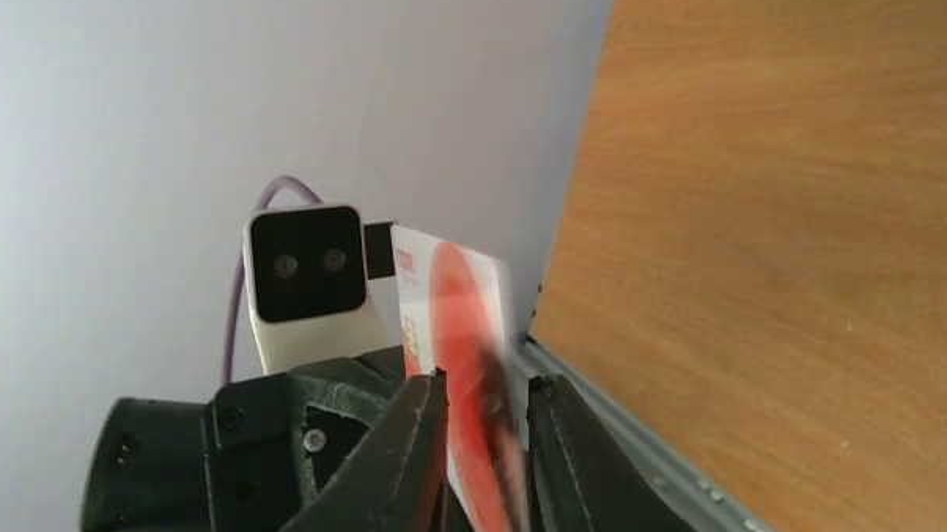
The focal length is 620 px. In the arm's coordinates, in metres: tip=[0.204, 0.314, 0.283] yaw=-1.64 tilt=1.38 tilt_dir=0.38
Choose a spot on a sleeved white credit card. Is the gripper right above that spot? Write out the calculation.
Sleeved white credit card: at (450, 287)
Where the gripper would land: (491, 407)
Error right in the picture ~ -0.004 m
Error up in the picture ~ 0.022 m
Picture right, in the arm's axes = (cos(yaw), sin(yaw)) = (cos(-1.64), sin(-1.64)) = (-0.069, -0.998)
Picture up, in the arm's axes = (-sin(yaw), cos(yaw)) = (0.998, -0.069)
Move = error right * picture right + error up * picture up = -0.004 * (-0.069, -0.998) + 0.022 * (0.998, -0.069) = (0.022, 0.002) m
Goal = tip + move = (0.204, 0.314) + (0.022, 0.002) = (0.226, 0.316) m
Distance to move = sqrt(0.022**2 + 0.002**2) = 0.022 m
Lined up (within 0.02 m)? 0.022 >= 0.02, so no
